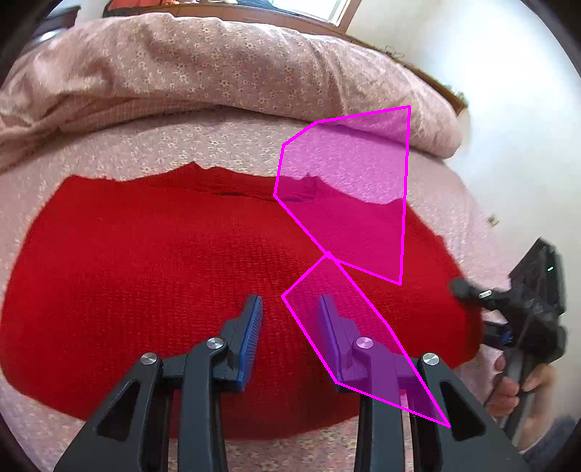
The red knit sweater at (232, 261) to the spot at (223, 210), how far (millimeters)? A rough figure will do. 66
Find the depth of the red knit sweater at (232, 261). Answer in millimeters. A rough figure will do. 139
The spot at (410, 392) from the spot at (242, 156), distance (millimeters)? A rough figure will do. 284
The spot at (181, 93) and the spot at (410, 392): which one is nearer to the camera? spot at (410, 392)
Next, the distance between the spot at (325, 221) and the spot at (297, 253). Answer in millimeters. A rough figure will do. 63
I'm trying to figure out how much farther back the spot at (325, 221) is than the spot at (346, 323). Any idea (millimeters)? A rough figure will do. 112
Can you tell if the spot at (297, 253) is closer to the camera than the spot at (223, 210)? Yes.
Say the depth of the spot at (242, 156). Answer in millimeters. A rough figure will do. 265
